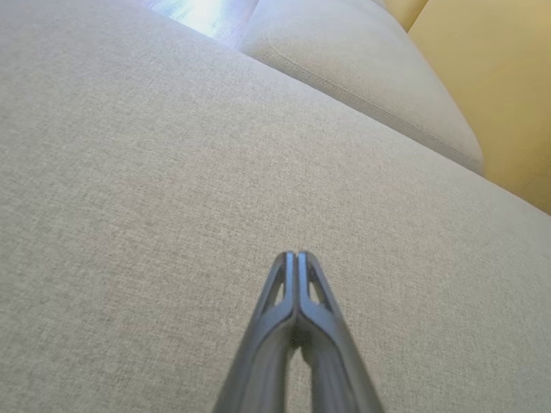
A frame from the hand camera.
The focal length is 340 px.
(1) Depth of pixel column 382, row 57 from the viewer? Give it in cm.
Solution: Pixel column 382, row 57 sits about 74.5cm away.
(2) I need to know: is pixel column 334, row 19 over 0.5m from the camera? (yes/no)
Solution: Yes
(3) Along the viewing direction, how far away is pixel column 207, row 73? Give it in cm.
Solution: The camera is 33.4cm from pixel column 207, row 73.
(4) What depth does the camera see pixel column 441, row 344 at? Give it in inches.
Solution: Roughly 8.4in.
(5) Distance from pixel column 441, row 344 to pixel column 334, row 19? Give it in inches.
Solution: Somewhere around 31.3in.
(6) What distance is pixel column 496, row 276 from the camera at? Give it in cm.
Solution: I'd say 28.8cm.
